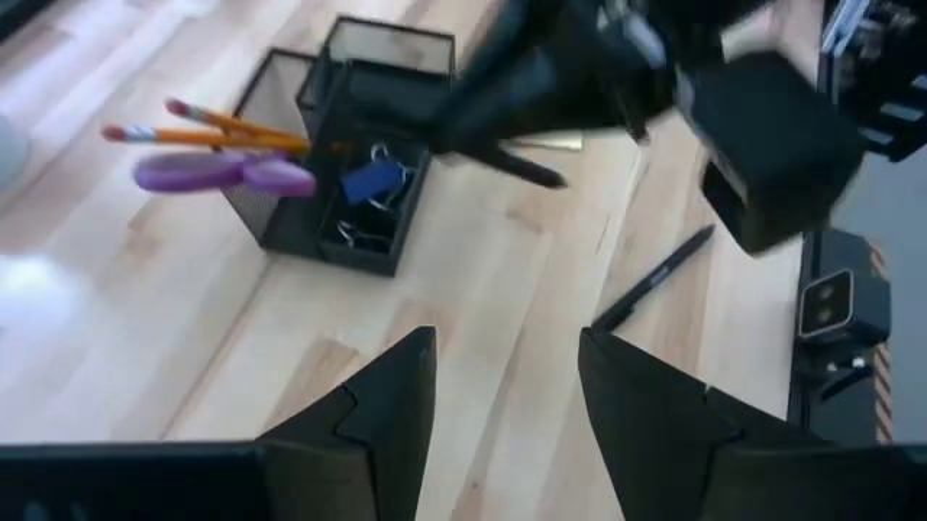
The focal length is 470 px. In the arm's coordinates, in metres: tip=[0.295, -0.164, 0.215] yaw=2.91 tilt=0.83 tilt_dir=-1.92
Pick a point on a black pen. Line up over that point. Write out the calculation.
Black pen: pixel (619, 311)
Where the gripper would land: (439, 445)
Error right in the picture ~ 0.127 m
Error up in the picture ~ 0.094 m
Picture right, in the arm's axes = (cos(yaw), sin(yaw)) = (cos(2.91), sin(2.91)) = (-0.973, 0.230)
Picture up, in the arm's axes = (-sin(yaw), cos(yaw)) = (-0.230, -0.973)
Move = error right * picture right + error up * picture up = 0.127 * (-0.973, 0.230) + 0.094 * (-0.230, -0.973) = (-0.145, -0.062) m
Target = tip + move = (0.295, -0.164) + (-0.145, -0.062) = (0.150, -0.226) m
Length of the move = sqrt((-0.145)**2 + (-0.062)**2) = 0.158 m
Lined up before moving (within 0.02 m)? 0.158 >= 0.02, so no
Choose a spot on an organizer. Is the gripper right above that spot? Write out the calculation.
Organizer: pixel (307, 93)
Where the gripper would land: (439, 445)
Error right in the picture ~ -0.105 m
Error up in the picture ~ 0.222 m
Picture right, in the arm's axes = (cos(yaw), sin(yaw)) = (cos(2.91), sin(2.91)) = (-0.973, 0.230)
Picture up, in the arm's axes = (-sin(yaw), cos(yaw)) = (-0.230, -0.973)
Move = error right * picture right + error up * picture up = -0.105 * (-0.973, 0.230) + 0.222 * (-0.230, -0.973) = (0.051, -0.240) m
Target = tip + move = (0.295, -0.164) + (0.051, -0.240) = (0.346, -0.404) m
Length of the move = sqrt(0.051**2 + (-0.240)**2) = 0.245 m
Lined up (within 0.02 m)? 0.245 >= 0.02, so no
